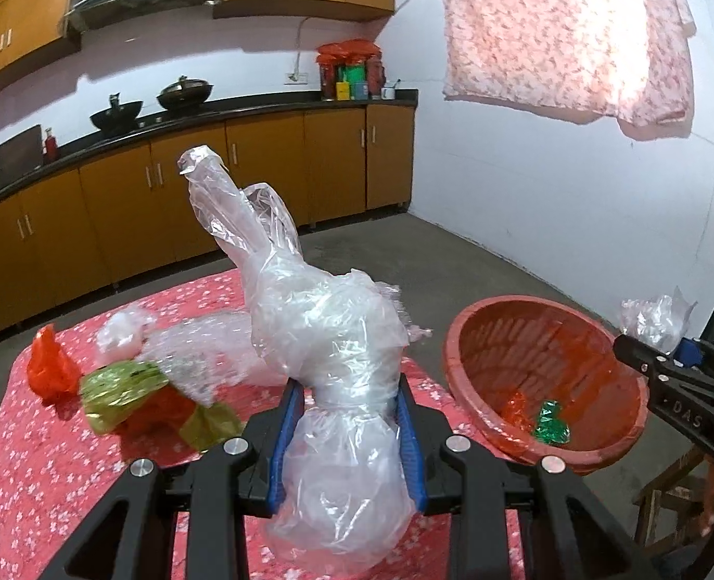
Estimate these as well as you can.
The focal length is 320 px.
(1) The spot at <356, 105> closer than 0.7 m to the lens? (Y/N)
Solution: N
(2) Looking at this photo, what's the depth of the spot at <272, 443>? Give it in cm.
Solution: It's 7.5 cm away.
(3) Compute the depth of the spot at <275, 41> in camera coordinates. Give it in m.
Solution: Approximately 1.612 m.
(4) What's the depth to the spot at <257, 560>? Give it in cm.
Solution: I'd estimate 15.1 cm.
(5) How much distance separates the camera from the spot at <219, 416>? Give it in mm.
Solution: Roughly 226 mm from the viewpoint.
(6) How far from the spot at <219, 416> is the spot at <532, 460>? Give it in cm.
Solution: Estimated: 26.4 cm.
